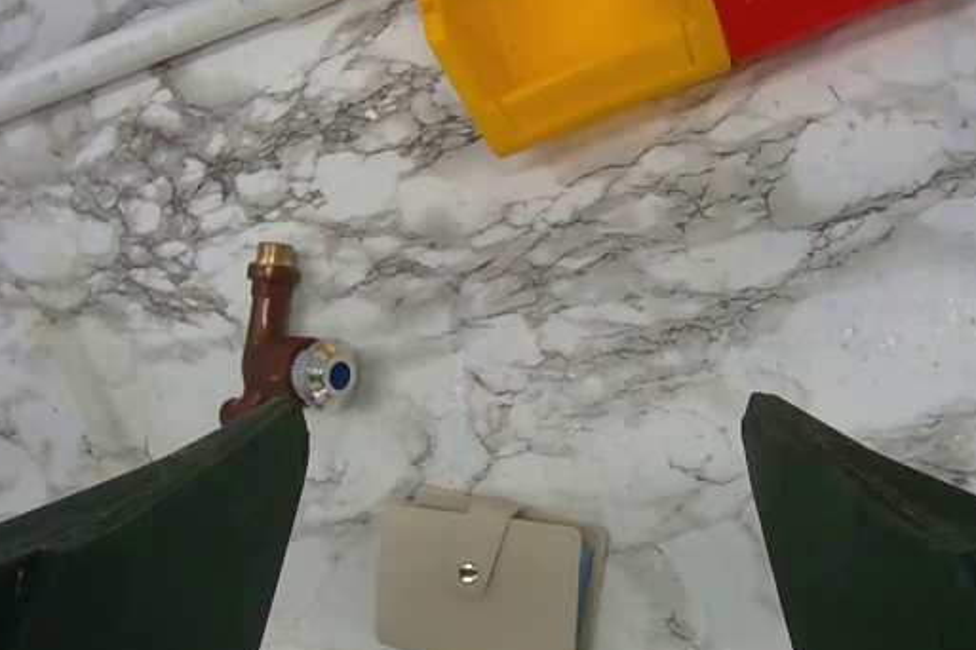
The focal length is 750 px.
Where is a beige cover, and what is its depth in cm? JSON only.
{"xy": [507, 622], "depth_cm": 34.8}
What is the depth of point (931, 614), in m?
0.08
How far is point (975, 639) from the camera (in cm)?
6.8
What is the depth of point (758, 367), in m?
0.34
